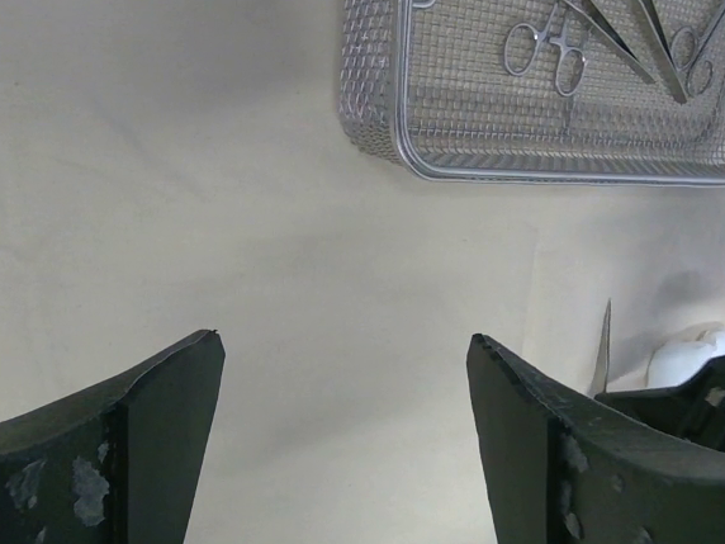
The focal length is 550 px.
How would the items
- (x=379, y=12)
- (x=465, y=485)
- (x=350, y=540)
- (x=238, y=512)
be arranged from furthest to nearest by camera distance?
(x=465, y=485) → (x=350, y=540) → (x=238, y=512) → (x=379, y=12)

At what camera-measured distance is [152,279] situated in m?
0.258

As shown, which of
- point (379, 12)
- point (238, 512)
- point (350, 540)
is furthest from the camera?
point (350, 540)

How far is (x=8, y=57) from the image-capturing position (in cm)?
20.7

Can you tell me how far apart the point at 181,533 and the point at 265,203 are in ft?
0.584

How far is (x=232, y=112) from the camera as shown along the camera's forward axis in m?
0.251

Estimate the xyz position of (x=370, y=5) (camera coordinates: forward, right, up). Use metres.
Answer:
(0.232, 0.004, 0.113)

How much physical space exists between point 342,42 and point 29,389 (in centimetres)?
21.8

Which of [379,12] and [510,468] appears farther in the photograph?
[379,12]

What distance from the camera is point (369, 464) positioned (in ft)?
1.184

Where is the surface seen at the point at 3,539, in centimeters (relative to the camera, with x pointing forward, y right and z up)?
(6.1, -4.0, -3.0)

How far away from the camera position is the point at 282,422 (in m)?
0.318

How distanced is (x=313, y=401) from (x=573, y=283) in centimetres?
20.8

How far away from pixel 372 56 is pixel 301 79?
0.045 m

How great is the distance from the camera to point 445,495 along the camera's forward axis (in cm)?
40.6

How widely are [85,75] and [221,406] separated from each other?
17.4 cm

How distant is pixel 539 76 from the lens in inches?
12.81

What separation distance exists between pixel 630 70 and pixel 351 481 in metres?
0.326

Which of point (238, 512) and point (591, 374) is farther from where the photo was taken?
point (591, 374)

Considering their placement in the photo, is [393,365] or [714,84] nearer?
[393,365]

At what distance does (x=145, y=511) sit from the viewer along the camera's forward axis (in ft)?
0.324

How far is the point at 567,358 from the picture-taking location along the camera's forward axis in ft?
1.377

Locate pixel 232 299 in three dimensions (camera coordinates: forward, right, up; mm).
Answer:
(280, -66, -14)
